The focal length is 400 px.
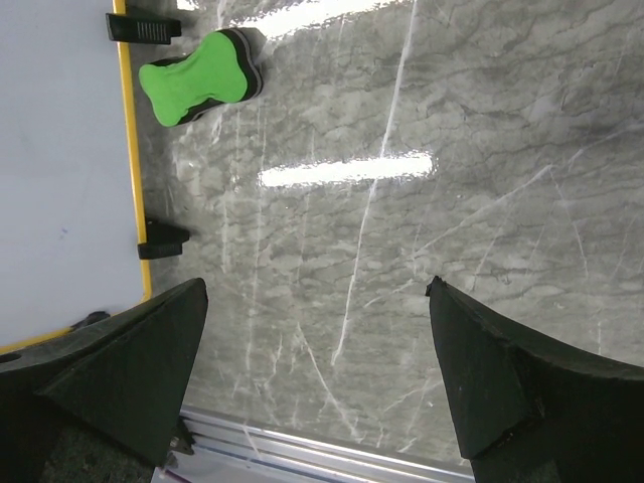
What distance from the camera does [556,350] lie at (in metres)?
0.08

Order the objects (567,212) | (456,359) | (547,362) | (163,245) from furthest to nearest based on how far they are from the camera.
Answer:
1. (163,245)
2. (567,212)
3. (456,359)
4. (547,362)

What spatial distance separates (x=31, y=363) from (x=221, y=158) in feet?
0.70

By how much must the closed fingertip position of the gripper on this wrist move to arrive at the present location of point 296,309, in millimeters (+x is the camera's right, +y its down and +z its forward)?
(-21, 37, 167)

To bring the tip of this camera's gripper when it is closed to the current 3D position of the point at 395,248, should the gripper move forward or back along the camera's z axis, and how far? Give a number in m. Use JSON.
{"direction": "forward", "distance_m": 0.104}

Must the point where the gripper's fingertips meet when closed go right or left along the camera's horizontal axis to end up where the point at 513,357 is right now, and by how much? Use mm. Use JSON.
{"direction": "right", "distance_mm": 43}

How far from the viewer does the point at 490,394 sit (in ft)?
0.30

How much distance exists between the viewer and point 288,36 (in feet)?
0.69

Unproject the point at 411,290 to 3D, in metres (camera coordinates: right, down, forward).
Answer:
(0.054, 0.034, 0.265)

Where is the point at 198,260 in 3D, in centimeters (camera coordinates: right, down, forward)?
(-11.0, 1.7, 33.0)

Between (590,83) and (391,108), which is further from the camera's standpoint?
(391,108)

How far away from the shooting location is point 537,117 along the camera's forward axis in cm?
18.7

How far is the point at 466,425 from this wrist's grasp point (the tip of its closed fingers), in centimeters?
6.8

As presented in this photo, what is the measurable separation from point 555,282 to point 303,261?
16.2 cm

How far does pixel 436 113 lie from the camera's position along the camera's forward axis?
7.99 inches

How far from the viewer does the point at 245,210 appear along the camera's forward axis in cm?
28.4

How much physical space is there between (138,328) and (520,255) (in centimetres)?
20.2

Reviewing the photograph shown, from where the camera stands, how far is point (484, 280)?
0.24 metres

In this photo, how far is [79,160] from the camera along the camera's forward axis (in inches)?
9.71

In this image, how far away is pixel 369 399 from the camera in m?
0.34

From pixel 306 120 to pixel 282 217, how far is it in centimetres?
7.2

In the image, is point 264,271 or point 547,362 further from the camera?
point 264,271

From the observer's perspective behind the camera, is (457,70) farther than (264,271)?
No

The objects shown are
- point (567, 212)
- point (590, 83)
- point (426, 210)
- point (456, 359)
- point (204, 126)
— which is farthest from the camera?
point (204, 126)

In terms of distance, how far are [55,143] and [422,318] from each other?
257 millimetres

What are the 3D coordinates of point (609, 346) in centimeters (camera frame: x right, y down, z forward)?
(16.5, 6.3, 23.2)

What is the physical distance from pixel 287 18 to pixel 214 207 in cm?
14.2
